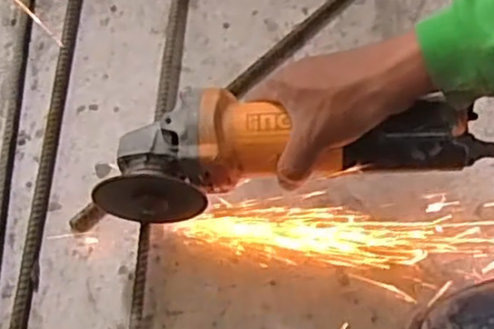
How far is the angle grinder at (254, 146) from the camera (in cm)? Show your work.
Edges: (93, 189), (467, 109)
True span ~ 29.2 cm
Span in the image = sqrt((467 - 93)**2 + (189 - 109)**2) = 382 px
Focal length ~ 670 px
Depth = focal length * true span / span in the image = 670 * 29.2 / 382 = 51.2 cm
